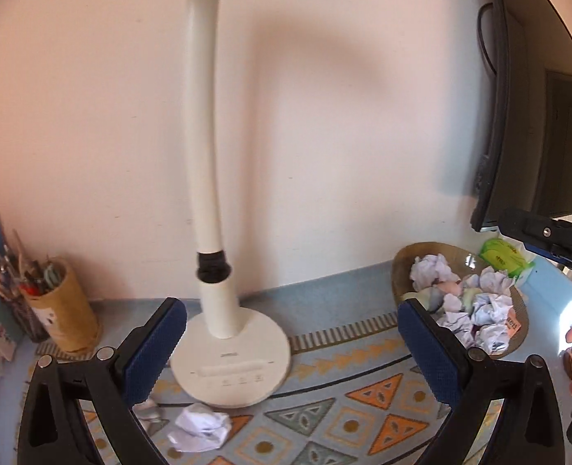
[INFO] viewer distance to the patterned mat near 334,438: 8.8 in
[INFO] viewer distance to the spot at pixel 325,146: 12.7 in
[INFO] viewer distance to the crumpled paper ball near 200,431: 8.4 in
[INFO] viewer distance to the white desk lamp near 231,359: 12.0 in
